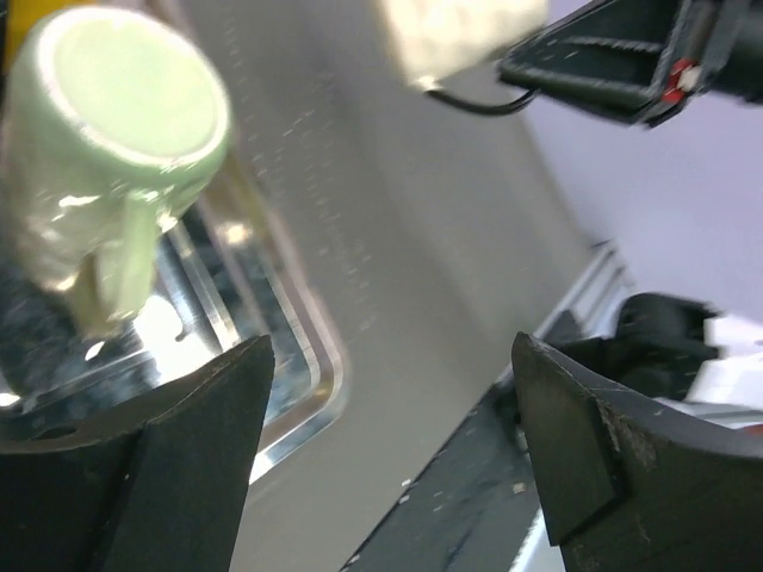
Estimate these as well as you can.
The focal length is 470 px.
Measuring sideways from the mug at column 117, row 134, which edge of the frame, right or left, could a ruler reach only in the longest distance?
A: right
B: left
A: right
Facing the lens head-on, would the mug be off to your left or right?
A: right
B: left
A: right
